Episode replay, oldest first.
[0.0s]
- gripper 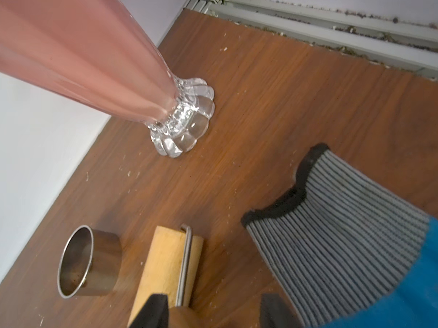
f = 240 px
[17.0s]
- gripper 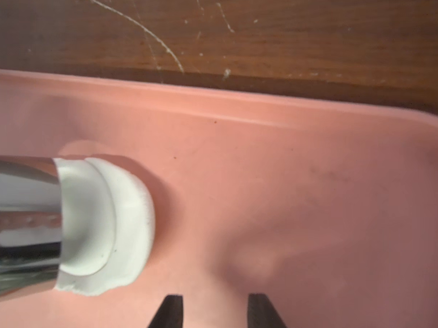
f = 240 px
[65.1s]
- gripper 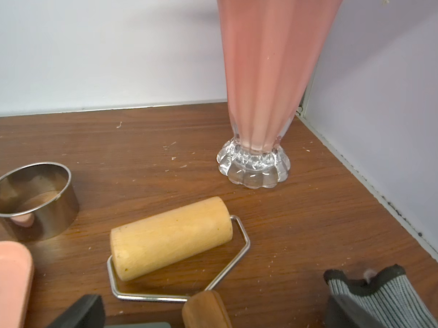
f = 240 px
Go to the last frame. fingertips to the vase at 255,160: 0.217 m
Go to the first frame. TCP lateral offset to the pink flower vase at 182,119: 0.023 m left
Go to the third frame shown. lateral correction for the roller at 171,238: Left
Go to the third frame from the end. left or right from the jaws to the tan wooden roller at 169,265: Left
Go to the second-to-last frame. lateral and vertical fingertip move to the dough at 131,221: 0.036 m left, 0.014 m up
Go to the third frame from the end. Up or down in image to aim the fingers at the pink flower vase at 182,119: Up
